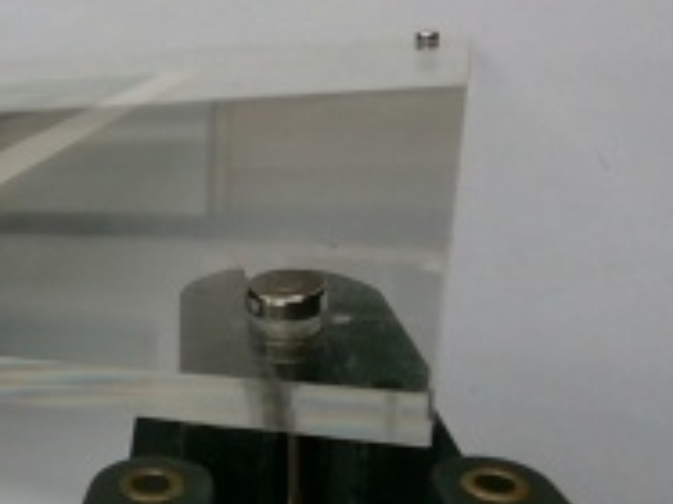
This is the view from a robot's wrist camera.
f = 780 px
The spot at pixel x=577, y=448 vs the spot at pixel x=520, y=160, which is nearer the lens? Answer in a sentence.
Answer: It's the spot at pixel x=577, y=448.
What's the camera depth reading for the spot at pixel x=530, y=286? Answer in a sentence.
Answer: I'd say 19.7 cm.
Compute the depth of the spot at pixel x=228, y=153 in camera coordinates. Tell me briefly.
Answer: Roughly 25.6 cm.
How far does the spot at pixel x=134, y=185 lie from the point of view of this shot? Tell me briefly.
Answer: Close to 24.5 cm.
